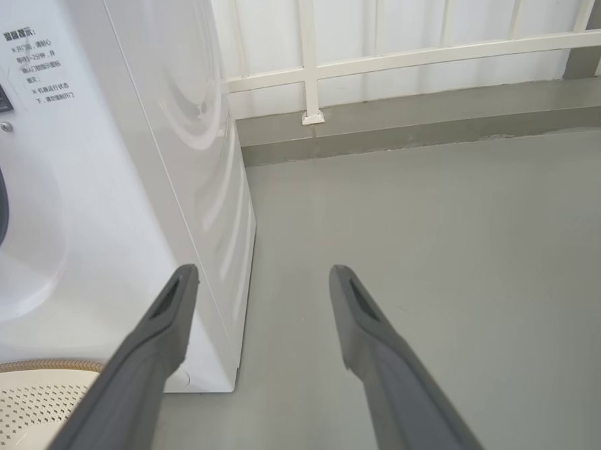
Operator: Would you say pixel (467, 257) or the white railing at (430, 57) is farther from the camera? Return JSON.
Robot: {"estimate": "white railing at (430, 57)"}
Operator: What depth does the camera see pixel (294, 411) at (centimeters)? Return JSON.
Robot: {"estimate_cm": 48.2}
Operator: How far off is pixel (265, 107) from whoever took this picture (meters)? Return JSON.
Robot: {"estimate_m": 1.277}
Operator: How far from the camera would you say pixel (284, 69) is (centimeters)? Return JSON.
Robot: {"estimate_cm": 116.0}
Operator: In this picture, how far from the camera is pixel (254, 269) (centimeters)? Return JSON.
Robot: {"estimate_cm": 73.5}
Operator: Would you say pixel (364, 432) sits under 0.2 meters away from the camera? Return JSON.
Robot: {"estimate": false}
